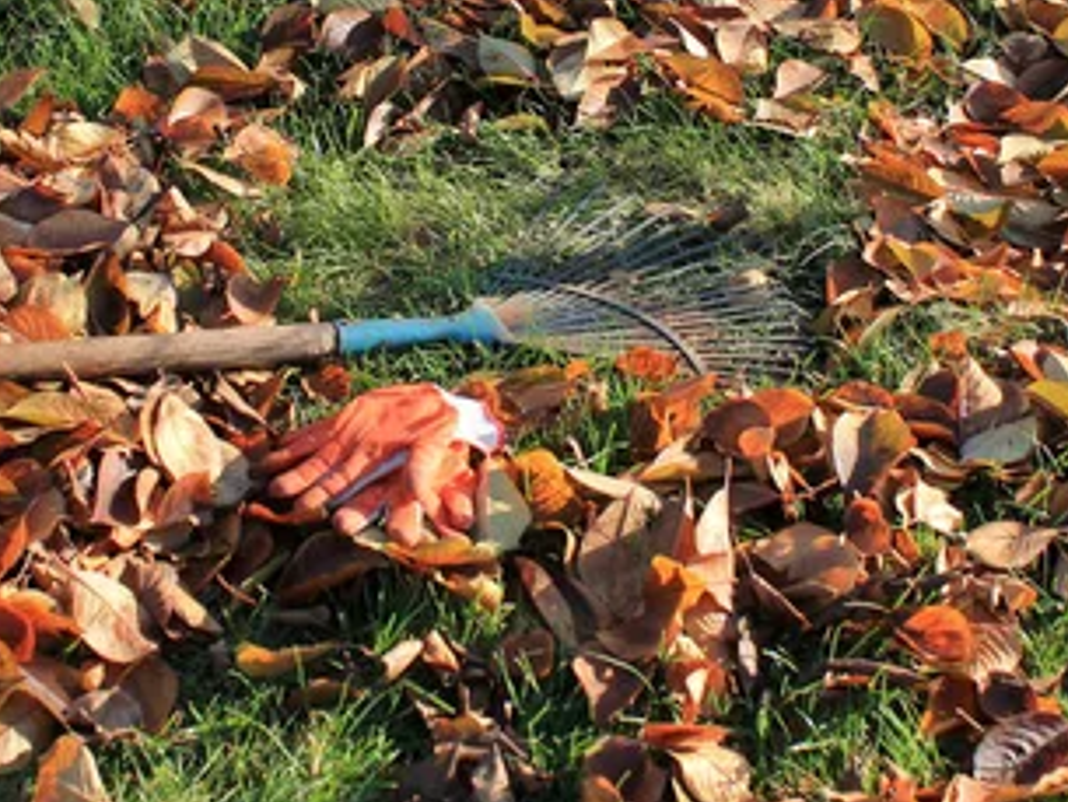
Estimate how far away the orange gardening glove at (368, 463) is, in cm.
252.3
